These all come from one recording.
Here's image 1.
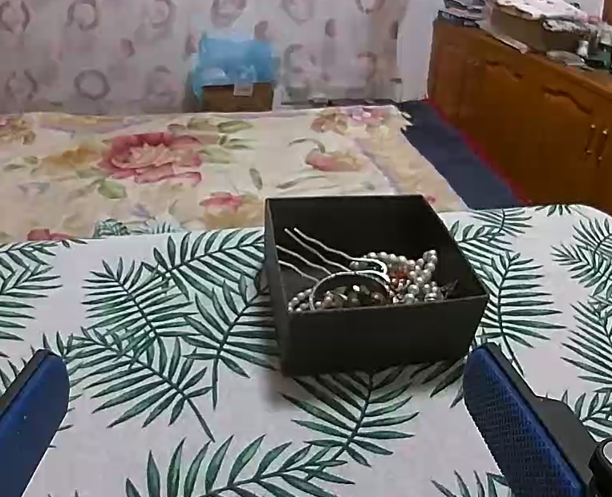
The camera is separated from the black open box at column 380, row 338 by twenty-nine centimetres.
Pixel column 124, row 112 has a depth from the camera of two hundred three centimetres.
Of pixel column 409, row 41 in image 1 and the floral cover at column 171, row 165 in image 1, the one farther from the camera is pixel column 409, row 41 in image 1.
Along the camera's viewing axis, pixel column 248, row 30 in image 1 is two hundred one centimetres out.
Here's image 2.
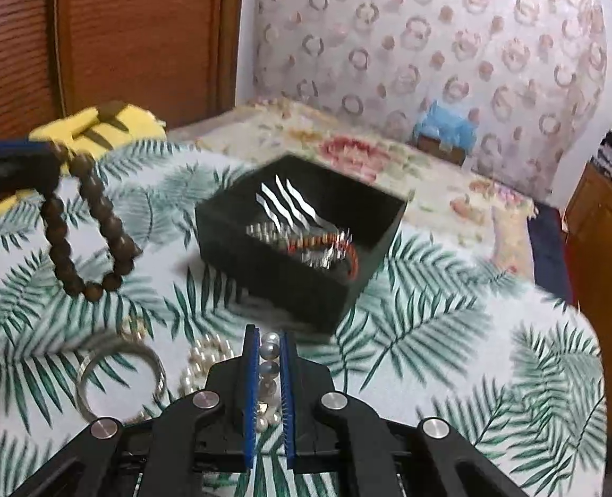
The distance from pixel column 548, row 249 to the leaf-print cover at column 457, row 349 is one hundred one centimetres.
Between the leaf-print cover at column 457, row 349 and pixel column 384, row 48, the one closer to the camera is the leaf-print cover at column 457, row 349.
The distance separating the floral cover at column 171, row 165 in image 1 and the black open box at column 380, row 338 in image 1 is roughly ninety-nine centimetres.
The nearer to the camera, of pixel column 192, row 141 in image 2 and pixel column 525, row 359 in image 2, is pixel column 525, row 359 in image 2.
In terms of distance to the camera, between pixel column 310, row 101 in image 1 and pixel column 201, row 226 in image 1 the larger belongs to pixel column 310, row 101 in image 1.
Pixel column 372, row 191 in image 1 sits one hundred eleven centimetres from the camera.
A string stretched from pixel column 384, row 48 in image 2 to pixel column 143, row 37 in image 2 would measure one hundred forty-five centimetres.
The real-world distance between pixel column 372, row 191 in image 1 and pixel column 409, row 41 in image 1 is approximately one hundred forty-four centimetres.
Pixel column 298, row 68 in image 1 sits two hundred fourteen centimetres from the camera.
